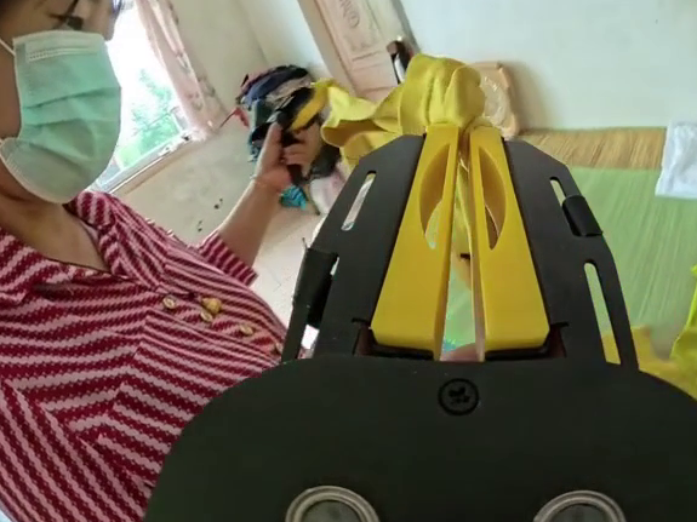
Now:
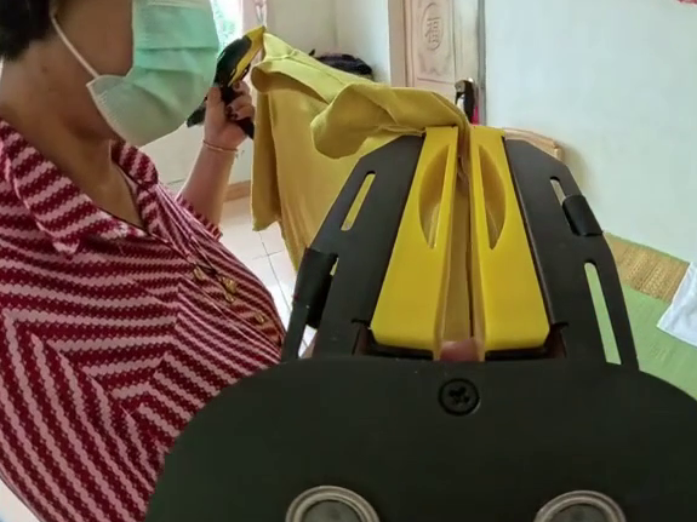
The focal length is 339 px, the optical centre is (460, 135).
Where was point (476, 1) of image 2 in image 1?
out of view
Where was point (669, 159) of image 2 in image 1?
[608, 35]
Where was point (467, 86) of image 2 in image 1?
[398, 46]
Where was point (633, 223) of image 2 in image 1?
[599, 109]
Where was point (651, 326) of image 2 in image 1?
[650, 195]
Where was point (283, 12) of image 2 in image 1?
[204, 52]
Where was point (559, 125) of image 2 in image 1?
[497, 46]
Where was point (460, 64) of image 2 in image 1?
[384, 28]
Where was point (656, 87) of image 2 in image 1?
out of view
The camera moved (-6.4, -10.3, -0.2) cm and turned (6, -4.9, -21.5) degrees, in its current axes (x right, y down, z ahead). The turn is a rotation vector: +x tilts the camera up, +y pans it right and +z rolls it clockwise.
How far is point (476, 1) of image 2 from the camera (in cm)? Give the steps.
In image 1: out of view, so can't triangulate
Depth by eye ≈ 190.8 cm
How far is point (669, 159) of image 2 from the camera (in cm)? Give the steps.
In image 1: (608, 35)
Lens distortion: too large to triangulate
Depth by eye ≈ 121.4 cm
